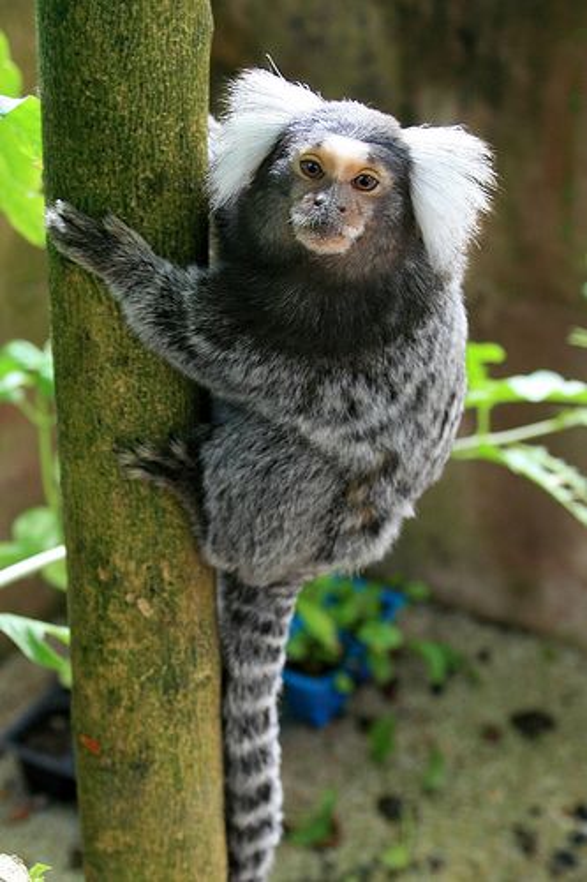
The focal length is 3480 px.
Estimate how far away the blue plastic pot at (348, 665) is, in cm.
146.8
